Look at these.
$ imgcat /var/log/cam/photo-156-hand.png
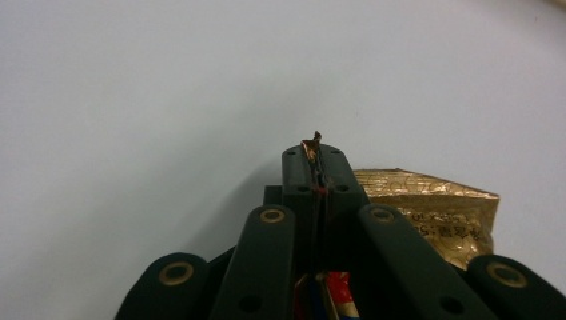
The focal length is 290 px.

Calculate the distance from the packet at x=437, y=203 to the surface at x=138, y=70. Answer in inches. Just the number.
5.8

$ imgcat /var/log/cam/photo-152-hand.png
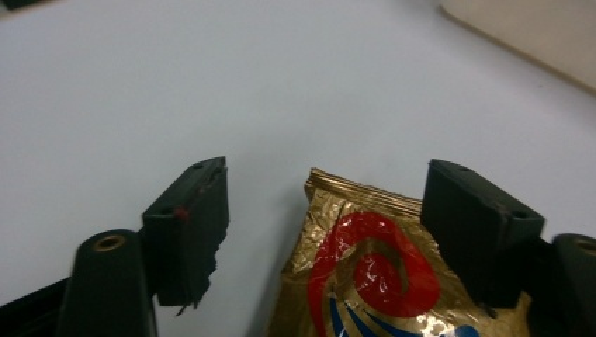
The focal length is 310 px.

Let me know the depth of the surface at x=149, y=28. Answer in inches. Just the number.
7.6

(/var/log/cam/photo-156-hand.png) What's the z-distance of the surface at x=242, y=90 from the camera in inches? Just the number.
5.6

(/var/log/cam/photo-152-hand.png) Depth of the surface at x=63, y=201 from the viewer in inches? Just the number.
5.0

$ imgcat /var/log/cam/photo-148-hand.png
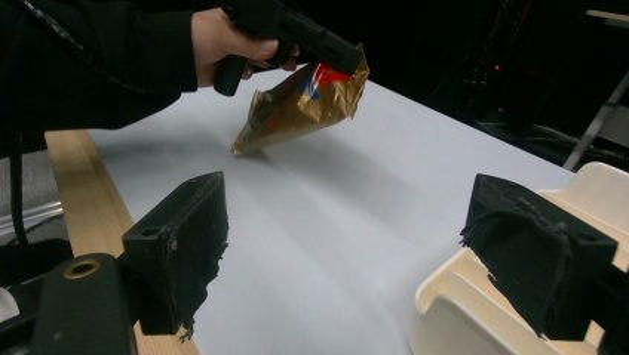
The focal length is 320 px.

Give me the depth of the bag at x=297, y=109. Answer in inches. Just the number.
13.1

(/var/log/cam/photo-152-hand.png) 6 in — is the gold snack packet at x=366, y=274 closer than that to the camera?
Yes

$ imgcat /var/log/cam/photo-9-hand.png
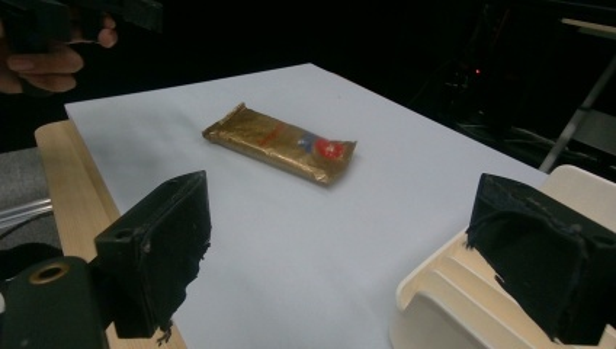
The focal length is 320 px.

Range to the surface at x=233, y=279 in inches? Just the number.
10.7

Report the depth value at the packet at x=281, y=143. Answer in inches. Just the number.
16.3

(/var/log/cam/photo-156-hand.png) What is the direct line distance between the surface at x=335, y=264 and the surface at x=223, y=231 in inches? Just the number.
2.0

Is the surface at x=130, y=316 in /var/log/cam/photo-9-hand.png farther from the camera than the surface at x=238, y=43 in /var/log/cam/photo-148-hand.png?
No

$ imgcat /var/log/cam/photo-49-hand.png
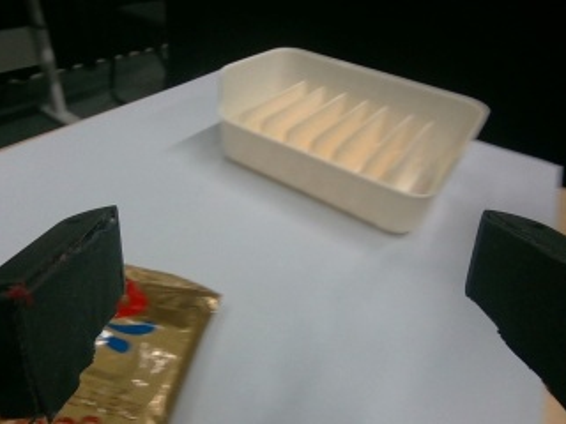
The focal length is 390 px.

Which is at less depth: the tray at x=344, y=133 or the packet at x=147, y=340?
packet

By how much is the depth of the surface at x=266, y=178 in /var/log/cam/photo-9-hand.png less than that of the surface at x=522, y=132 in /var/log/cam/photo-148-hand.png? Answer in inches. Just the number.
53.1

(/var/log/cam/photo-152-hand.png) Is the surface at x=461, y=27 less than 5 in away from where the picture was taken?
No

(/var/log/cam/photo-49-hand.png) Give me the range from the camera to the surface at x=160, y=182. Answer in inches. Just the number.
14.5

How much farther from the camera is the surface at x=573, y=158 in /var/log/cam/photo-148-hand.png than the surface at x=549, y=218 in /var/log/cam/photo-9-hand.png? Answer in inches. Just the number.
56.4

